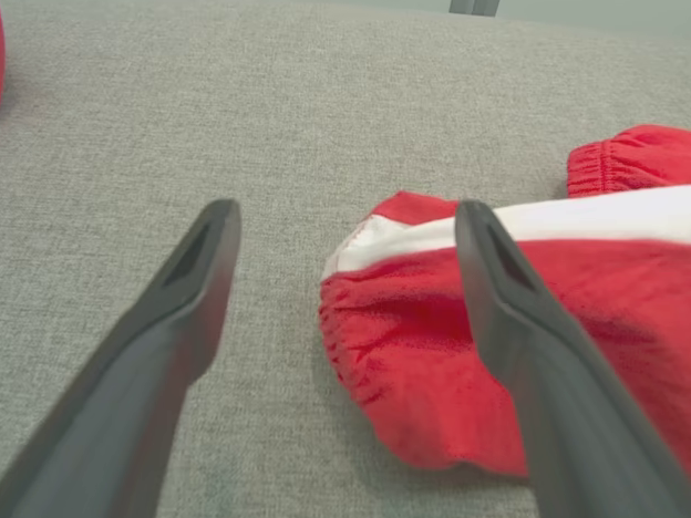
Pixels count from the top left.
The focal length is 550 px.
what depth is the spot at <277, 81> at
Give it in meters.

0.286 meters

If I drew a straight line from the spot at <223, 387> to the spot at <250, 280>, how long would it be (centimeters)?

4.0 centimeters

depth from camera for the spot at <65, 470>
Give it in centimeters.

6.1 centimeters

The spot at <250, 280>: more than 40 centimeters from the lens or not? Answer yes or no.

No

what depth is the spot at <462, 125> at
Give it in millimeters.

271 millimeters

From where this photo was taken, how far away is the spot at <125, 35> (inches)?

12.2 inches

